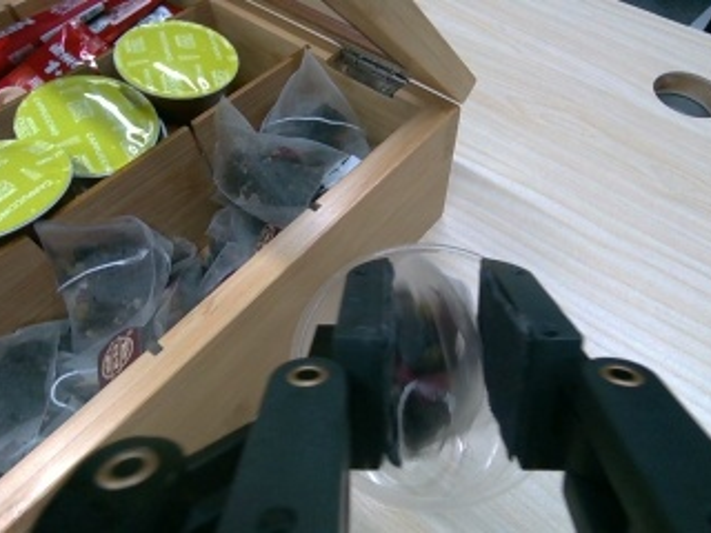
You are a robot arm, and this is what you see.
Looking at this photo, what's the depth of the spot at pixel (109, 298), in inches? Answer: ~7.1 inches
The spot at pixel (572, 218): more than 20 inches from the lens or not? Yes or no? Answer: no
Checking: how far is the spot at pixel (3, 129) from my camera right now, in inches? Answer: ~8.3 inches
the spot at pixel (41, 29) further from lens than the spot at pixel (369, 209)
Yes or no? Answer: yes
